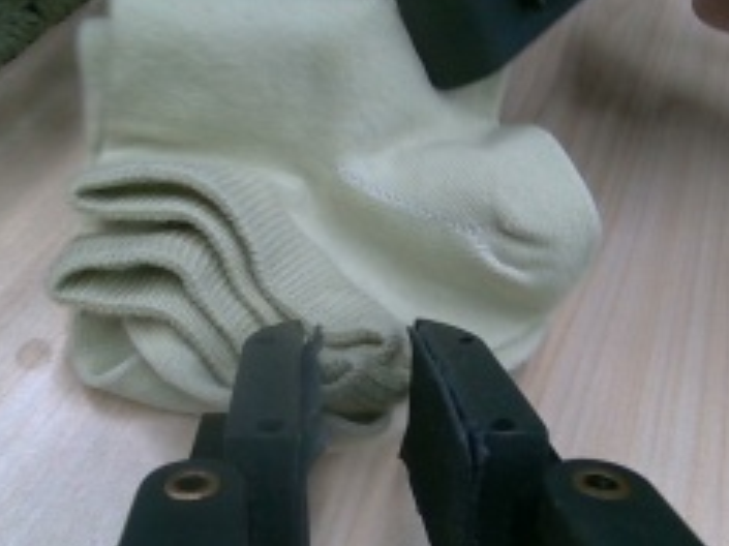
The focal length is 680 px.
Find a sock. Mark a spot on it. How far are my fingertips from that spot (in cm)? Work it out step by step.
Where the fingertips would meet: pixel (353, 379), depth ≈ 11.4 cm
Sock: pixel (321, 162), depth ≈ 10.5 cm
Ahead = object depth - fingertip depth = 10.5 - 11.4 = -0.9 cm
Right of the fingertips ≈ -0.6 cm
Down from the fingertips ≈ -3.4 cm
Straight-line distance = √(ahead² + right² + down²) = √((-0.9)² + (-0.6)² + (-3.4)²) = 3.6 cm
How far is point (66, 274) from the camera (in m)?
0.102
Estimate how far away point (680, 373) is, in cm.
15.9
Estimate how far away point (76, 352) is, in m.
0.113
